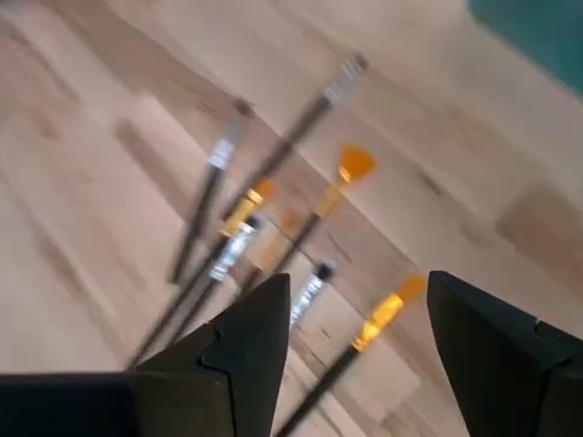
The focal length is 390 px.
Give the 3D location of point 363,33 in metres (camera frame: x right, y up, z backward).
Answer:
(0.048, 0.121, -0.253)

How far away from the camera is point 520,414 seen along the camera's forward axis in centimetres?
6.1

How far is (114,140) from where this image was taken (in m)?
0.310

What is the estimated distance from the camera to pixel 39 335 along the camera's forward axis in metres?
0.305

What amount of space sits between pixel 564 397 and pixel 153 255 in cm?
26.6

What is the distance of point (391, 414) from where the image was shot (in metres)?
0.211

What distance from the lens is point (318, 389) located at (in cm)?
22.6

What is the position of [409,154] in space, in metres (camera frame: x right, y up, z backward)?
(0.071, 0.038, -0.230)

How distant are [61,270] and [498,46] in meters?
0.336

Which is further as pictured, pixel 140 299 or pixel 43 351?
pixel 43 351

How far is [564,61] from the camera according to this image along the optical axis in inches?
7.69

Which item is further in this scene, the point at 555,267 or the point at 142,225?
the point at 142,225

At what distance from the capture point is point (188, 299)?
0.871ft

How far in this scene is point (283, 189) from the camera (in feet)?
0.836

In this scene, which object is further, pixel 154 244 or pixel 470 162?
pixel 154 244

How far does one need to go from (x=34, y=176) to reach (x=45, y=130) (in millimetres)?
39

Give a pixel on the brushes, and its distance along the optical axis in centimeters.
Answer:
(288,227), 24.9 centimeters

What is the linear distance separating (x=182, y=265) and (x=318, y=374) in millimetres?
114
